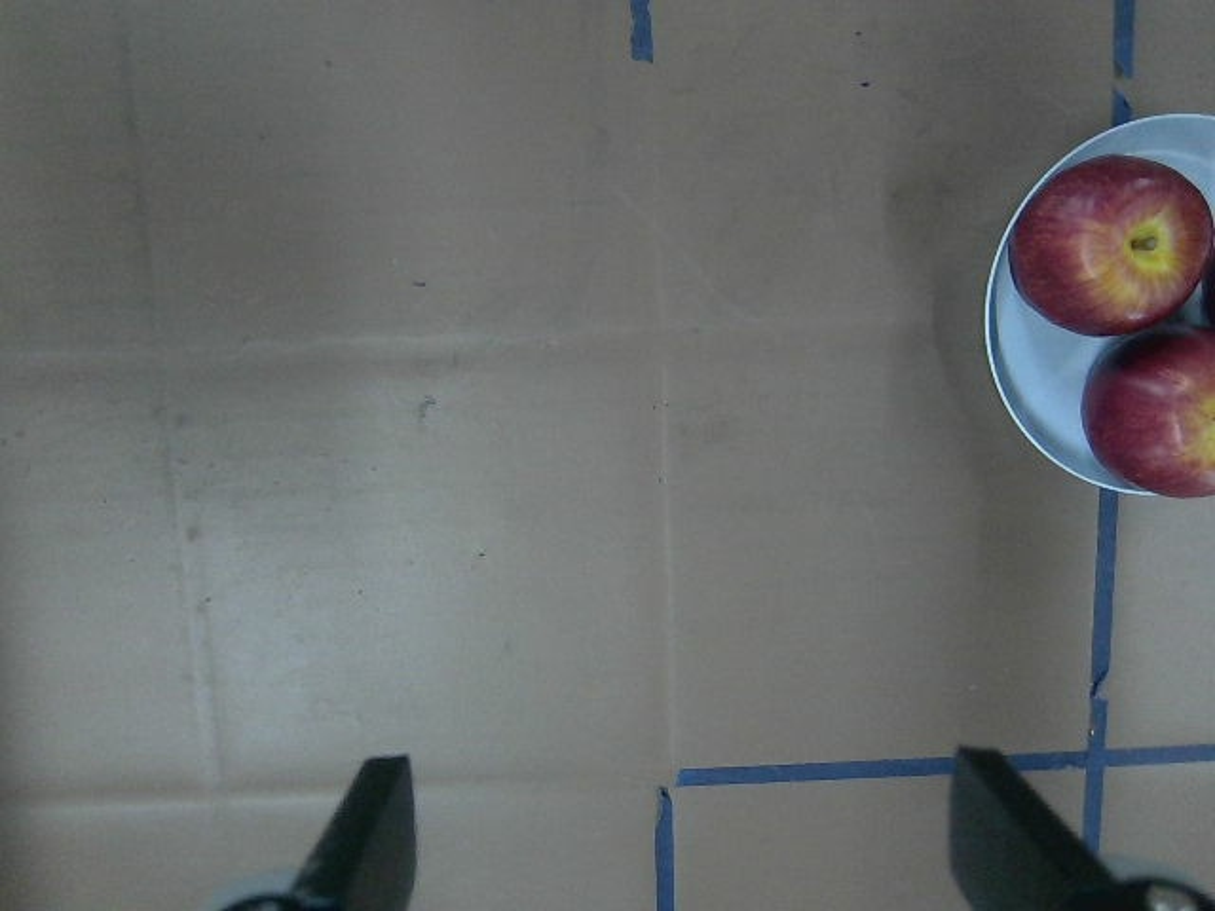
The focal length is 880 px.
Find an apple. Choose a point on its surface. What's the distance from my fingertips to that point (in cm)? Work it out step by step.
Where the fingertips would meet: pixel (676, 775), depth ≈ 16.0 cm
Apple: pixel (1111, 241), depth ≈ 36.9 cm
Ahead = object depth − fingertip depth = 36.9 − 16.0 = 20.9 cm
Right of the fingertips ≈ 19.9 cm
Down from the fingertips ≈ -14.9 cm
Straight-line distance = √(ahead² + right² + down²) = √(20.9² + 19.9² + (-14.9)²) = 32.5 cm
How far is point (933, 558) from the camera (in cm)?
46.4
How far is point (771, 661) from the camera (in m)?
0.471
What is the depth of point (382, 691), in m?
0.470
